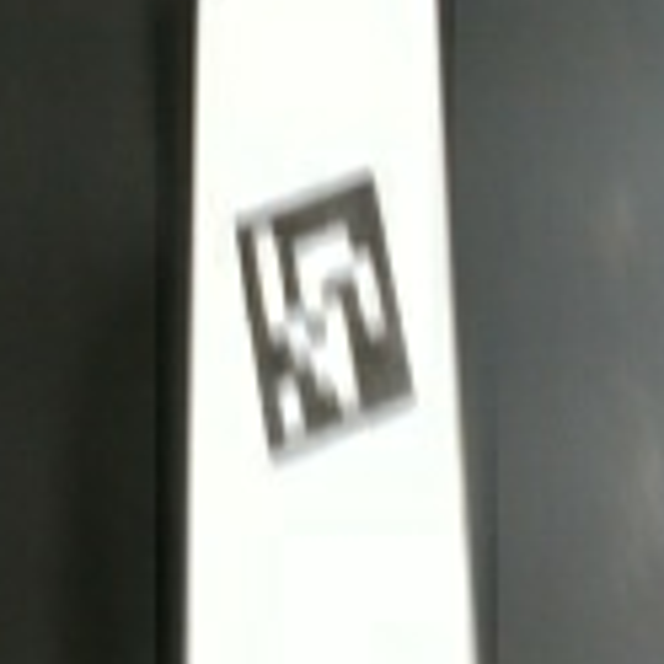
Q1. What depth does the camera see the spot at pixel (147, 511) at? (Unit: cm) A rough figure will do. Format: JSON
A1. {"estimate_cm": 14}

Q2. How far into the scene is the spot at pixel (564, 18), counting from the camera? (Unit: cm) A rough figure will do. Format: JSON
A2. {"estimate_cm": 17}

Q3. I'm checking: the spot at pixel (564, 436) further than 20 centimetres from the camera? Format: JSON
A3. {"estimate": false}

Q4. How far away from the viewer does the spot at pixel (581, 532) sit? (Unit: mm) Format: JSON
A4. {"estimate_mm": 146}

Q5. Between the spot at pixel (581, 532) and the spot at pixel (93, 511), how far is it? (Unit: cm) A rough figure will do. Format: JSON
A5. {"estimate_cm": 8}

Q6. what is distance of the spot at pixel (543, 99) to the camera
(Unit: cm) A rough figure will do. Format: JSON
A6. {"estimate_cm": 16}

